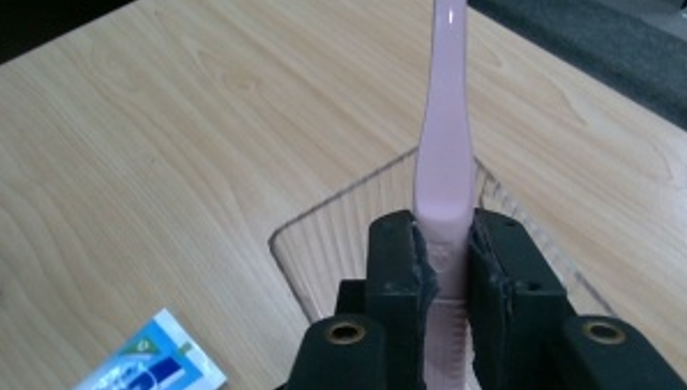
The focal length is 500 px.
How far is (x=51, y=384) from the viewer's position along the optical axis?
28.8cm

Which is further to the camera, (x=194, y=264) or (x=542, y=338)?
(x=194, y=264)

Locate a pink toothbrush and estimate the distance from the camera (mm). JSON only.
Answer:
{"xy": [446, 155], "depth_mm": 95}

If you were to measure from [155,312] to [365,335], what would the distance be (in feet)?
0.874

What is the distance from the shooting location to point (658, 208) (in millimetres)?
311

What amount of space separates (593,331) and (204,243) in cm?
29.1

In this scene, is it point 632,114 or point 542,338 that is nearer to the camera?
point 542,338

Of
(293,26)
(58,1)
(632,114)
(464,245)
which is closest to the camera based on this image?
(464,245)

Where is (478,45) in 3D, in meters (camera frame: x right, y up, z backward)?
(0.114, 0.125, -0.417)

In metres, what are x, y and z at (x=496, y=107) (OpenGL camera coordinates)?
(0.117, 0.067, -0.375)

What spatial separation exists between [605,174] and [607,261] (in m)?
0.070

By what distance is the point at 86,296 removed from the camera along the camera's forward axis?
1.042 ft

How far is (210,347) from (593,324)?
0.256 meters

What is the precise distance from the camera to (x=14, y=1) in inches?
24.36

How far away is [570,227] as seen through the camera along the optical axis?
1.014ft

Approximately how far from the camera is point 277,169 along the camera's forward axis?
36.0 centimetres

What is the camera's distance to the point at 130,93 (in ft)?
1.381

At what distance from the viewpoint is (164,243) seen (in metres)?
0.334
